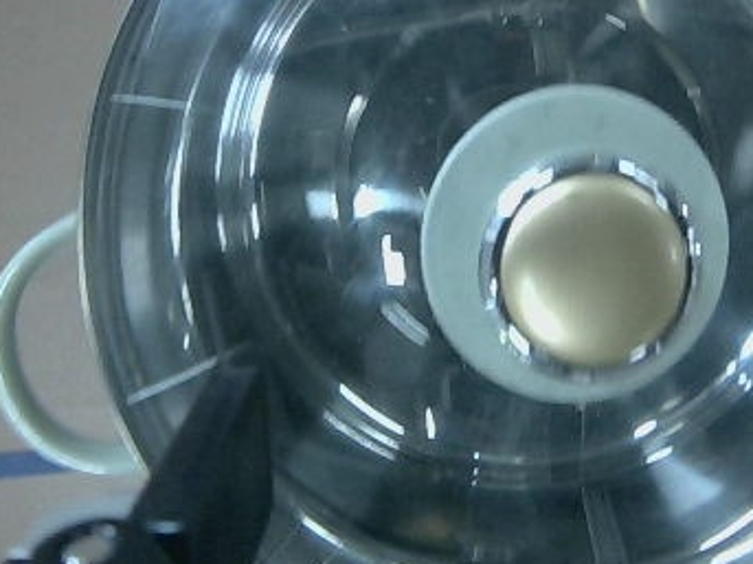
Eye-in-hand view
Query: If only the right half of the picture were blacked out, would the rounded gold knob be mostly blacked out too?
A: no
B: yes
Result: B
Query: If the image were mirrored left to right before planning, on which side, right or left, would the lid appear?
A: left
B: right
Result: A
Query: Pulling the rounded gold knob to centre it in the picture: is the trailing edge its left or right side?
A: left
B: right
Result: B
